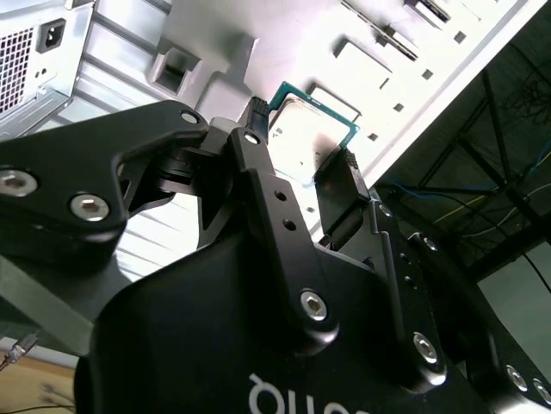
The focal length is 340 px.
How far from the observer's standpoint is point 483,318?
102mm

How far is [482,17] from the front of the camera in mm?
303

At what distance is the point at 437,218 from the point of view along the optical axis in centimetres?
149.2

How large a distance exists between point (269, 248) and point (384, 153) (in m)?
0.34

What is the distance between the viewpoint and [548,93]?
1.18 m

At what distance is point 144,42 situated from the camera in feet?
1.04

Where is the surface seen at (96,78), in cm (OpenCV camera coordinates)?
(-17.5, -12.6, 33.5)

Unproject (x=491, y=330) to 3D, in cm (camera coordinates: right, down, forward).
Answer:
(6.4, 3.6, 9.9)

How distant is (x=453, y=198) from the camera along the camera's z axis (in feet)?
4.65

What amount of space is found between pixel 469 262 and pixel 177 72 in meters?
1.73

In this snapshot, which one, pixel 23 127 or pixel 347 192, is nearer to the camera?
pixel 347 192

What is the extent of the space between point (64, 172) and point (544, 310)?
143.8 cm

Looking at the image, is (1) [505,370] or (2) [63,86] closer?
(1) [505,370]

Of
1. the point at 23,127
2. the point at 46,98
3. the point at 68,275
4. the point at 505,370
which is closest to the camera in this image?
the point at 68,275

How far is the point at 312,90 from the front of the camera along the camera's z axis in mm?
329

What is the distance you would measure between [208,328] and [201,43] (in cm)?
30.8

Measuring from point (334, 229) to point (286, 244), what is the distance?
0.221 feet

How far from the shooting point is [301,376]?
6.2 cm

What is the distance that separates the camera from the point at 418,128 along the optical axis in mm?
370

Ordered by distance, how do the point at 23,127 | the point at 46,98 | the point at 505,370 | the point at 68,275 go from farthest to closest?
the point at 46,98
the point at 23,127
the point at 505,370
the point at 68,275

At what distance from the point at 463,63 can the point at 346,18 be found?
0.415ft

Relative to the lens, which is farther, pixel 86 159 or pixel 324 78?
pixel 324 78

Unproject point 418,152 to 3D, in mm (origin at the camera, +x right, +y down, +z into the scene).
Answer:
(551, -203, 1291)
